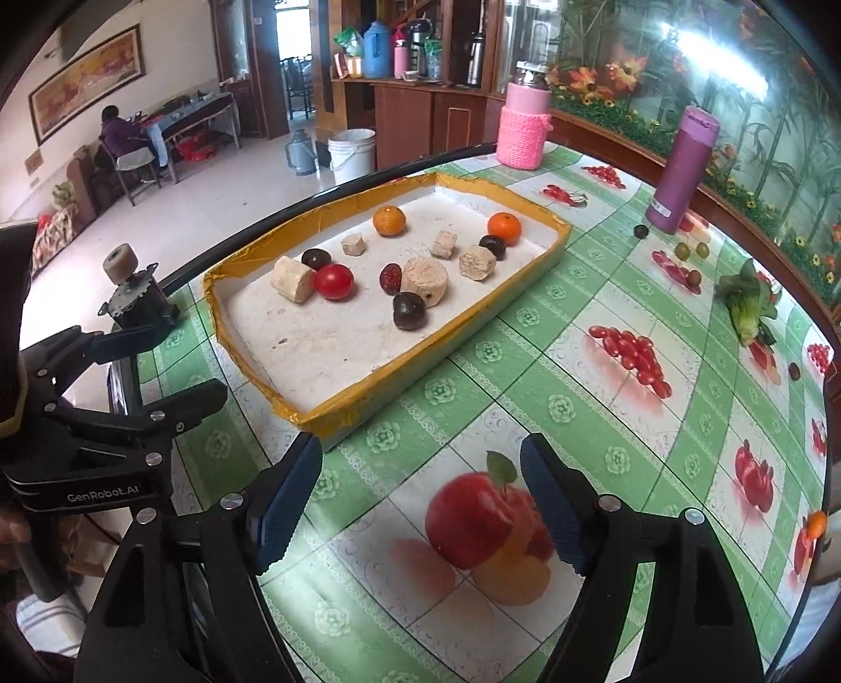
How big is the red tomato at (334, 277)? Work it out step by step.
Actual size ≈ 3.1 cm
Edges: (334, 263), (334, 301)
Size in the image = 301 - 263 = 38 px
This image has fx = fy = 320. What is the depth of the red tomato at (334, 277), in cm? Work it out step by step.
Depth = focal length * actual size / size in the image = 320 * 3.1 / 38 = 26.1 cm
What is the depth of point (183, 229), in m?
1.710
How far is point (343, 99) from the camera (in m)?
1.558
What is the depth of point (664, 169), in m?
0.330
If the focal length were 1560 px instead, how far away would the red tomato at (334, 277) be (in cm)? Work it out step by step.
Depth = focal length * actual size / size in the image = 1560 * 3.1 / 38 = 127.3 cm
